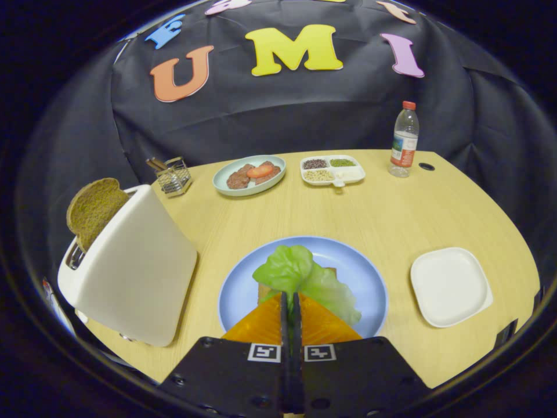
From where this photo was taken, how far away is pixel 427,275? About 19.1cm
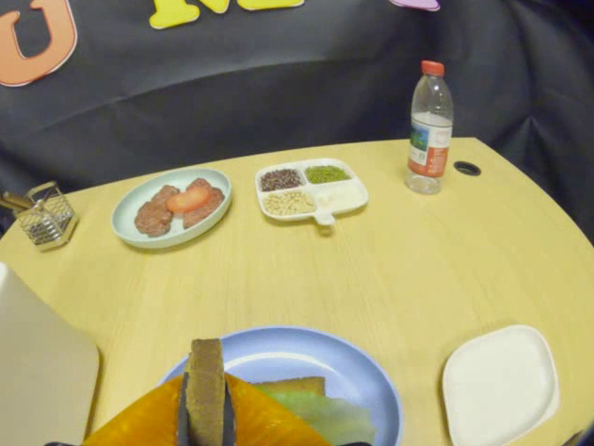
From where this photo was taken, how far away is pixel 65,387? About 16.5cm
